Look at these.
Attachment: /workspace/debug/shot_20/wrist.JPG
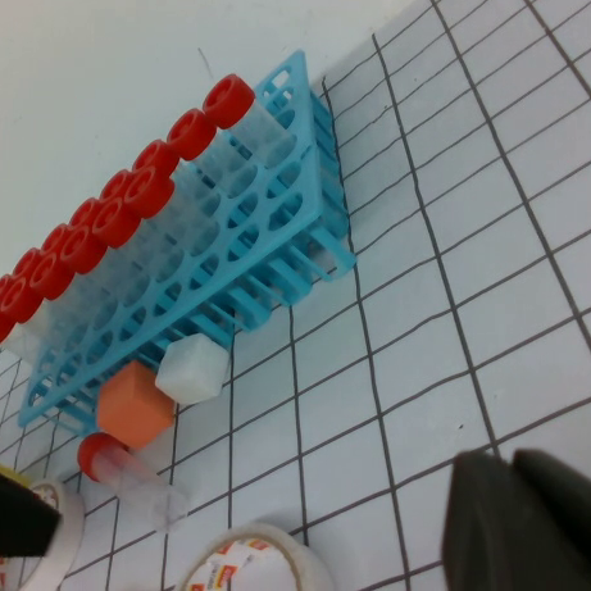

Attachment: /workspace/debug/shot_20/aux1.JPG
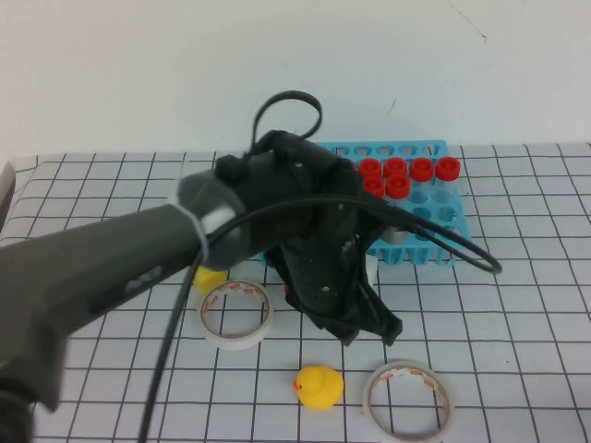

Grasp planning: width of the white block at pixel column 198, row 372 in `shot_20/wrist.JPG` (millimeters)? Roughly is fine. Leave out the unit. 38
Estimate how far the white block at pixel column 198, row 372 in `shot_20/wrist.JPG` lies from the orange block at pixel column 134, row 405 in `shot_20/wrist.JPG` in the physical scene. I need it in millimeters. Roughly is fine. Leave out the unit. 43
